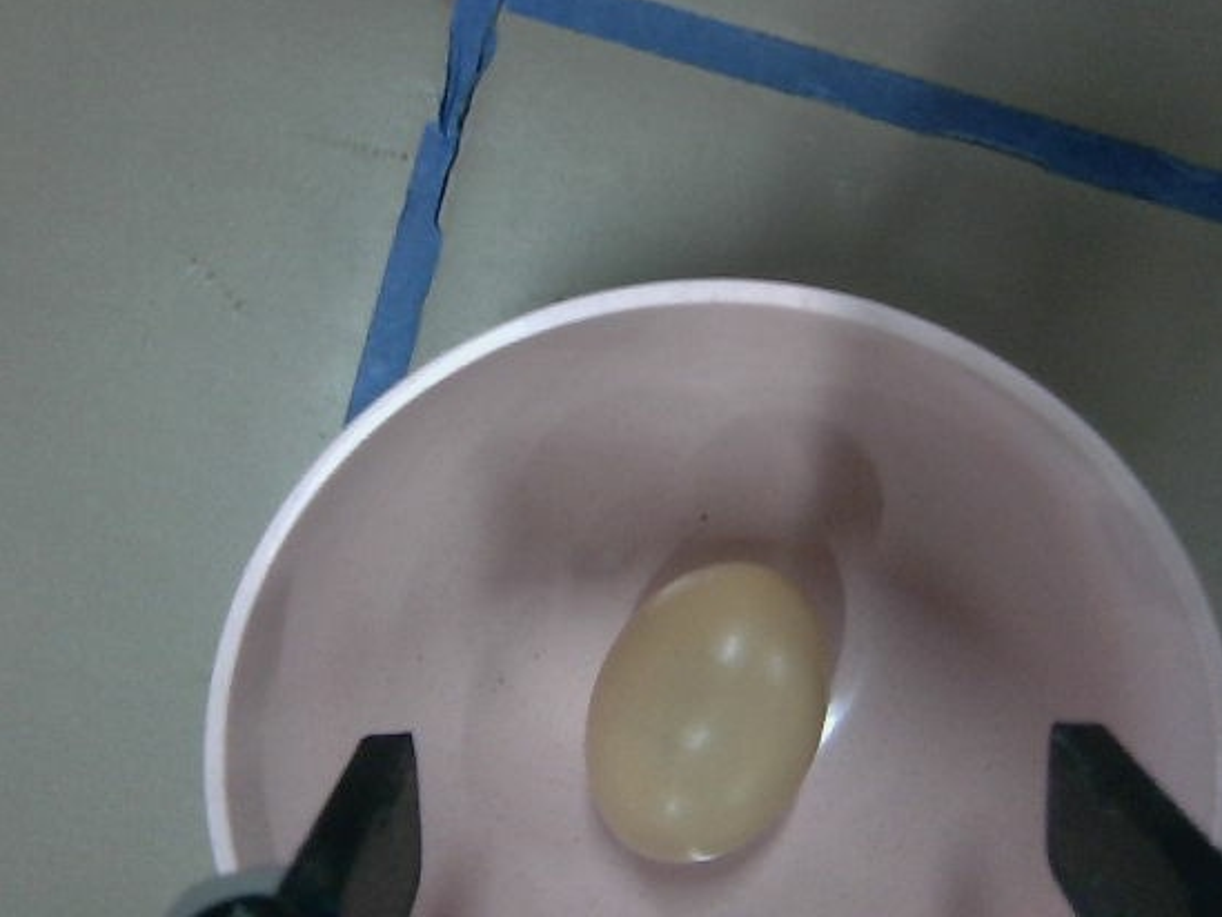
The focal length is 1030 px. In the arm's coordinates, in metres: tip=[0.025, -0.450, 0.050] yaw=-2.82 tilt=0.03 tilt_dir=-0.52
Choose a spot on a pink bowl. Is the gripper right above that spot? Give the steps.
Pink bowl: at (444, 584)
Where the gripper would land: (719, 702)
Gap right in the picture ≈ -0.051 m
Gap up in the picture ≈ 0.017 m
Picture right, in the arm's axes = (cos(yaw), sin(yaw)) = (cos(-2.82), sin(-2.82)) = (-0.949, -0.316)
Picture up, in the arm's axes = (-sin(yaw), cos(yaw)) = (0.316, -0.949)
Move = gap right × picture right + gap up × picture up = -0.051 × (-0.949, -0.316) + 0.017 × (0.316, -0.949) = (0.054, 0.000) m
Target = tip + move = (0.025, -0.450) + (0.054, 0.000) = (0.079, -0.450) m
Length of the move = √(0.054² + 0.000²) = 0.054 m
Lined up (within 0.02 m)? 0.054 ≥ 0.02, so no
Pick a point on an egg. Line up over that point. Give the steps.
Egg: at (711, 688)
Where the gripper would land: (719, 702)
Gap right in the picture ≈ -0.001 m
Gap up in the picture ≈ 0.003 m
Picture right, in the arm's axes = (cos(yaw), sin(yaw)) = (cos(-2.82), sin(-2.82)) = (-0.949, -0.316)
Picture up, in the arm's axes = (-sin(yaw), cos(yaw)) = (0.316, -0.949)
Move = gap right × picture right + gap up × picture up = -0.001 × (-0.949, -0.316) + 0.003 × (0.316, -0.949) = (0.002, -0.003) m
Target = tip + move = (0.025, -0.450) + (0.002, -0.003) = (0.027, -0.453) m
Length of the move = √(0.002² + (-0.003)²) = 0.004 m
Lined up before the move (within 0.02 m)? 0.004 < 0.02, so yes
